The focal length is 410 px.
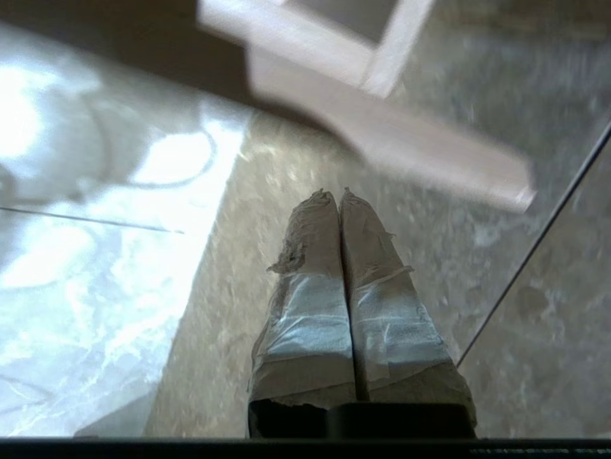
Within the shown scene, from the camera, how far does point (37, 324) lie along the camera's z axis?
0.586 metres

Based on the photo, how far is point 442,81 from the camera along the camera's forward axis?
0.330 m

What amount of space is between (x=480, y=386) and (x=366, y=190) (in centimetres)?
18.5

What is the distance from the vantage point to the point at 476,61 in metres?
0.309

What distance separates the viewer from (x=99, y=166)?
50.7cm

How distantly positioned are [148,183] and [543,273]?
47.6cm

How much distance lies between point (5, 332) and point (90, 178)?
27.0cm

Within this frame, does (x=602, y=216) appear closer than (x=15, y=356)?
Yes

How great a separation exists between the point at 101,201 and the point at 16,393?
1.194 ft

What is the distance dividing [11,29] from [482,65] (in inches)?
17.58

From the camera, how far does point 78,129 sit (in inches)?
18.66

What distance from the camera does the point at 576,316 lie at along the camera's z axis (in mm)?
230

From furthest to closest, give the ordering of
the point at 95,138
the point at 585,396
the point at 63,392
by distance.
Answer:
the point at 63,392, the point at 95,138, the point at 585,396

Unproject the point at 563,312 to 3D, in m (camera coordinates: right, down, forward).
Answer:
(0.149, 0.048, 0.235)

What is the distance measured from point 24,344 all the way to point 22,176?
27.4 cm

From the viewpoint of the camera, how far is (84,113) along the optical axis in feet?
1.535

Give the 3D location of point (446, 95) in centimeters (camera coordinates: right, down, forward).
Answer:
(11.2, -10.6, 32.5)

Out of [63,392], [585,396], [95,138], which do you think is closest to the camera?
[585,396]

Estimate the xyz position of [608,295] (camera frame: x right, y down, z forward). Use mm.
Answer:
(164, 36, 220)

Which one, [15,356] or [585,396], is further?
[15,356]

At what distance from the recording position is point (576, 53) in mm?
255

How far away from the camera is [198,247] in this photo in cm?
64.0

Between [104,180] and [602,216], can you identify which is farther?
[104,180]
